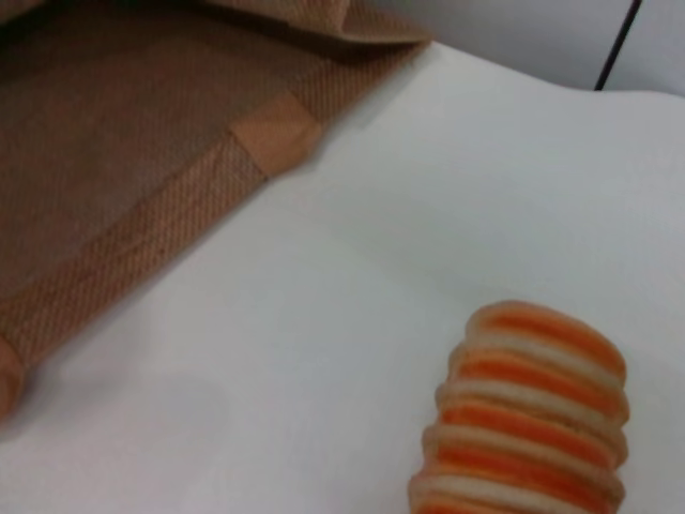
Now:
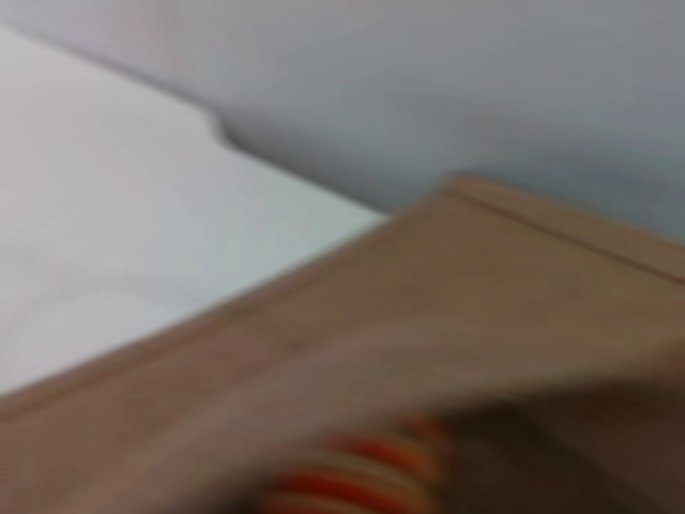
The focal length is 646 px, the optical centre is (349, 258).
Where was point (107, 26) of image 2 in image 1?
out of view
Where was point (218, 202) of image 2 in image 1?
out of view
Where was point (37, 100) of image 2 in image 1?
out of view
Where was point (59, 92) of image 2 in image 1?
out of view
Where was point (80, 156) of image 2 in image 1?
out of view
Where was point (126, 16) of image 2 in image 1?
out of view
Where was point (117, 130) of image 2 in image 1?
out of view
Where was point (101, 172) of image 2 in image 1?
out of view
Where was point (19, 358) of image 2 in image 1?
out of view
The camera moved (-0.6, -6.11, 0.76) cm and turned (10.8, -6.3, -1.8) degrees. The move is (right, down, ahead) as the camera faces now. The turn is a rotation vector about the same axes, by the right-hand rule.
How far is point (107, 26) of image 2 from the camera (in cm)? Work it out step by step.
Match in image 1: out of view, so can't triangulate
Estimated depth ≈ 53.9 cm
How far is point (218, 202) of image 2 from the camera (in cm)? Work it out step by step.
Match in image 1: out of view, so can't triangulate
Estimated depth ≈ 44.6 cm
